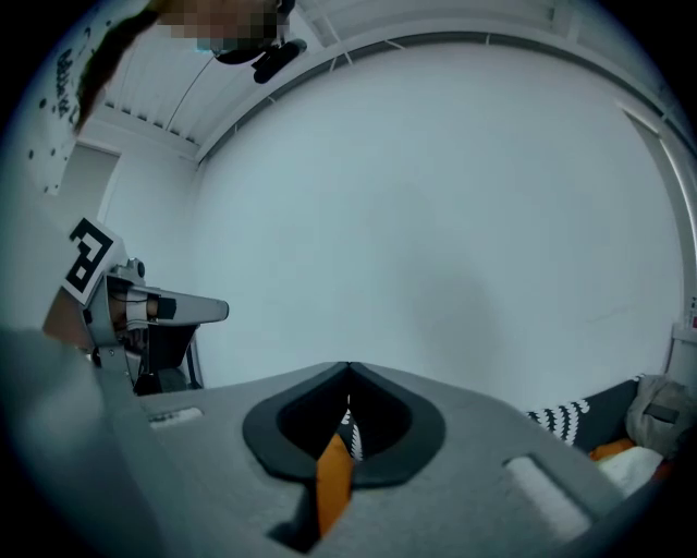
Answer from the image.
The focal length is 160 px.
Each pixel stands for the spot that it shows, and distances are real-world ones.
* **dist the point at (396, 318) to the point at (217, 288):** 1107 mm
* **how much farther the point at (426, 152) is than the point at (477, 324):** 82 mm
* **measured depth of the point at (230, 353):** 809 mm
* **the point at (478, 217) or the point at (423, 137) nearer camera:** the point at (478, 217)
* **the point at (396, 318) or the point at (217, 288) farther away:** the point at (217, 288)
